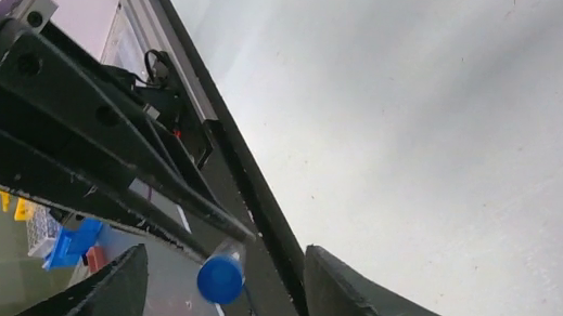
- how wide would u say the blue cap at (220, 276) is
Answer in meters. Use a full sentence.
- From the image, the width of the blue cap at (220, 276) is estimated at 0.013 metres.
